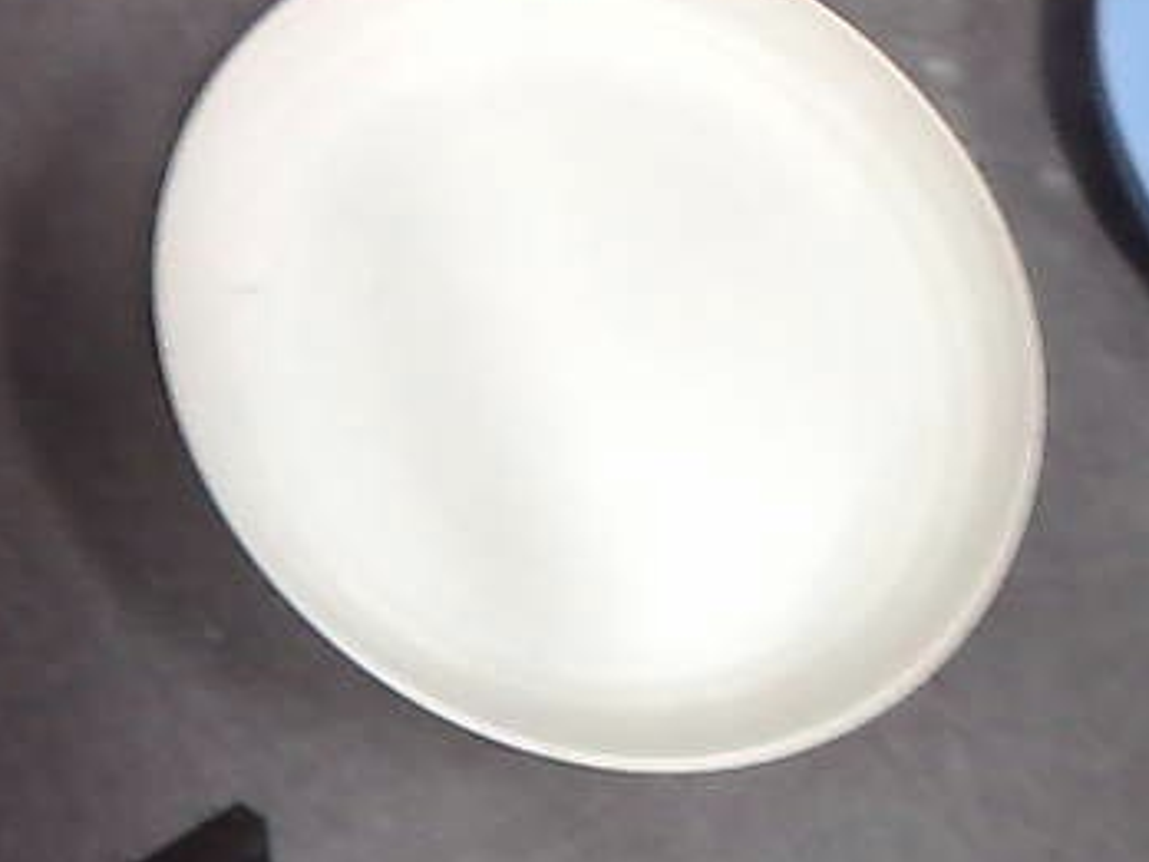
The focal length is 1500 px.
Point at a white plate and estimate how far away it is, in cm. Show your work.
Pixel: (599, 328)
Edge pixels: (270, 13), (929, 671)
Size in pixels = √((929 − 270)² + (671 − 13)²) = 931 px
True size ≈ 20.3 cm
Depth = focal length × true size / size in pixels = 1500 × 20.3 / 931 = 32.7 cm
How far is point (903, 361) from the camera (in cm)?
37.7
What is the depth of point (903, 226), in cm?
38.3
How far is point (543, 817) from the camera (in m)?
0.317
